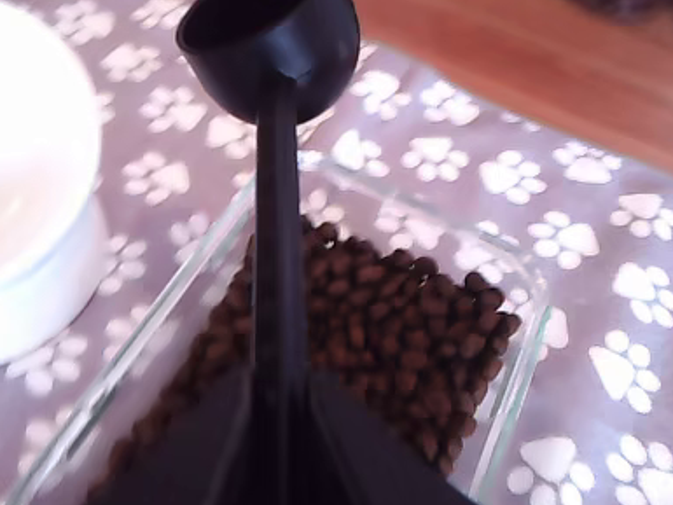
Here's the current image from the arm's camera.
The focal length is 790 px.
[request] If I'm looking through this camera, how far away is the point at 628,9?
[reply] about 49.7cm
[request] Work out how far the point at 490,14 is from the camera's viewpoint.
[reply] about 49.5cm
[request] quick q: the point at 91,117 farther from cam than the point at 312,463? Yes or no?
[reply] yes
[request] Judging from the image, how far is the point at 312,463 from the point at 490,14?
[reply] about 43.1cm
